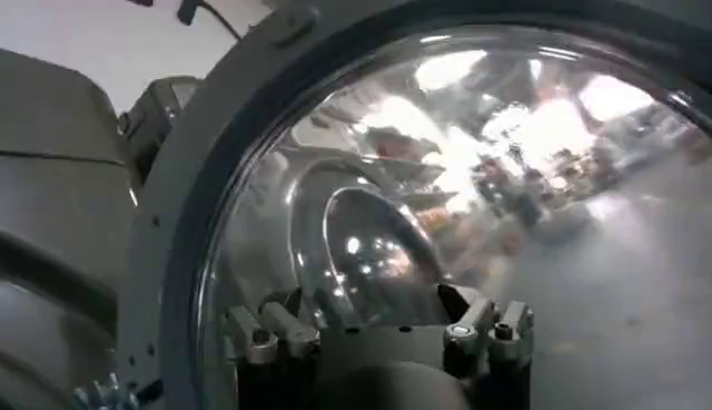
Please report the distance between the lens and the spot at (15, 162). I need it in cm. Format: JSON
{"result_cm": 34.0}
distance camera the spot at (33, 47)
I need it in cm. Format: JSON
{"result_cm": 126.6}
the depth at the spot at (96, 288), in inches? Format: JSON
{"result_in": 12.9}
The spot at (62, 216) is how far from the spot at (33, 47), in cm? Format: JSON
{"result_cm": 136.7}
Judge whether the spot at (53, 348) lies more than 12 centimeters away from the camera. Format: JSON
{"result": true}
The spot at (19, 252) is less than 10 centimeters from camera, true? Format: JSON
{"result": false}
